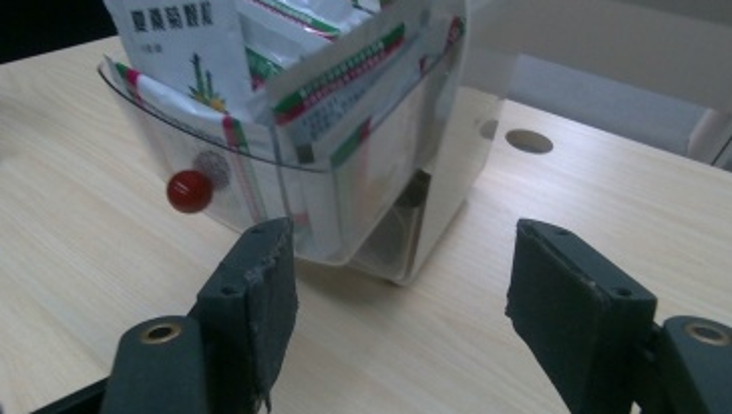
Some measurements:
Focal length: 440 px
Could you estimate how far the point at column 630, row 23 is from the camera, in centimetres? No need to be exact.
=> Somewhere near 128 cm.
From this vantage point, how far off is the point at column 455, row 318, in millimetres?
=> Somewhere near 276 mm.
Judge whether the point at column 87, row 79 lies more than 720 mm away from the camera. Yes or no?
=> no
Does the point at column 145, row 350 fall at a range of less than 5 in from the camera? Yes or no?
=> yes
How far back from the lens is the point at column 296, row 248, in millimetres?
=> It's roughly 178 mm from the lens.
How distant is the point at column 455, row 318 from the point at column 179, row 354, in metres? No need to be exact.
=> 0.24 m or so.
